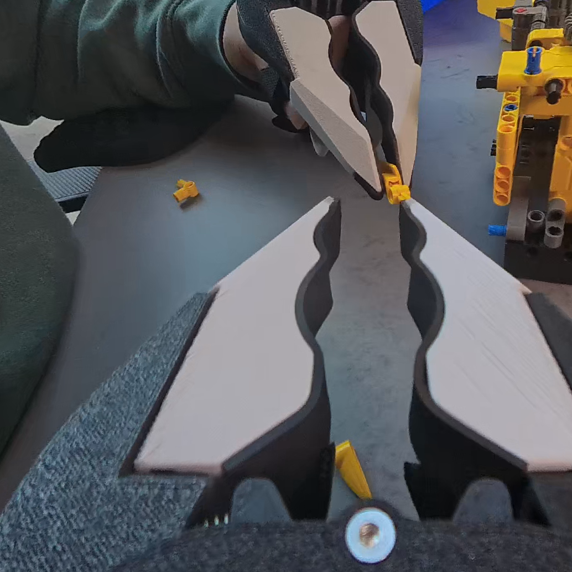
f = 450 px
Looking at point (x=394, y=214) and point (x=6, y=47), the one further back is point (x=6, y=47).
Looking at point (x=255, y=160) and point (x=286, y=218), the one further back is point (x=255, y=160).
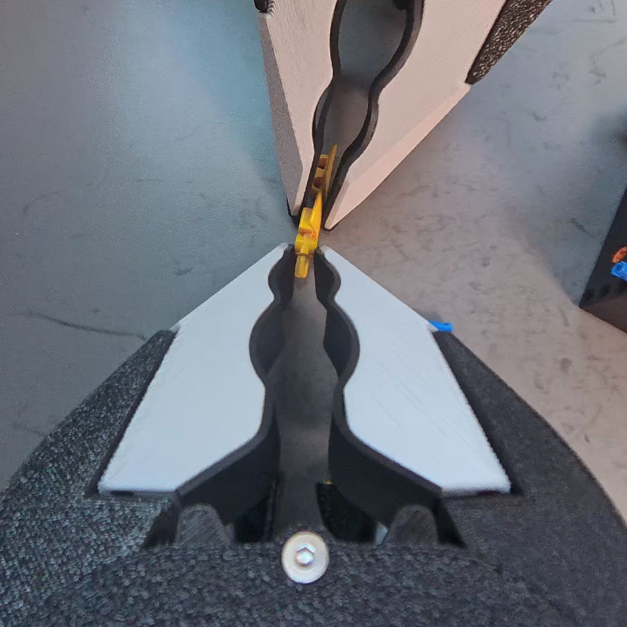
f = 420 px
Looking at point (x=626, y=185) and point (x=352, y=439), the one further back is point (x=626, y=185).
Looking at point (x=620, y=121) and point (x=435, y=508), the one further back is point (x=620, y=121).
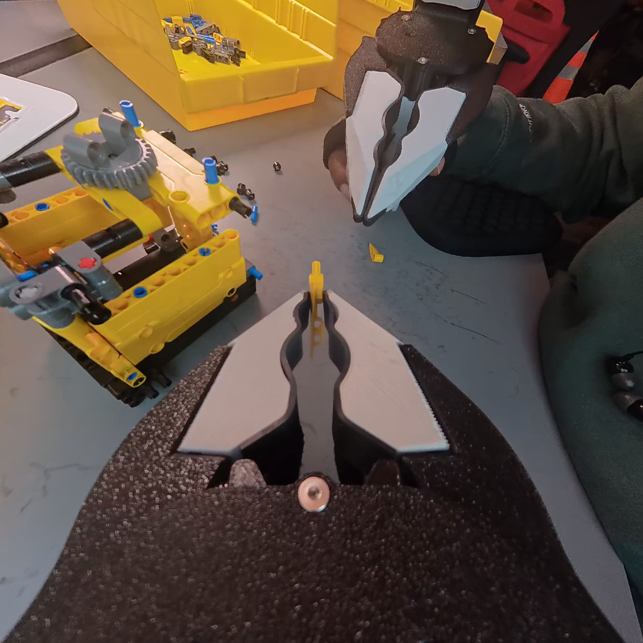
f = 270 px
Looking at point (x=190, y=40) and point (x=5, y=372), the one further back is point (x=190, y=40).
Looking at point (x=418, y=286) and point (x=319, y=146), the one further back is point (x=319, y=146).
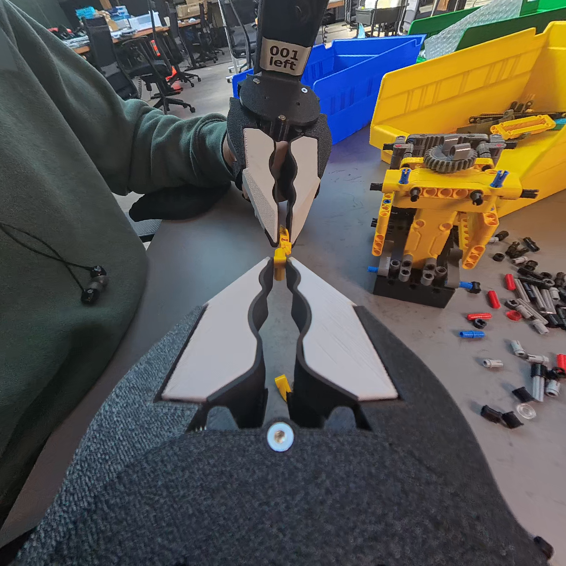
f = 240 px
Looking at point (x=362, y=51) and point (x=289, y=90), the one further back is point (x=362, y=51).
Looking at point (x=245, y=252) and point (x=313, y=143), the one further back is point (x=245, y=252).
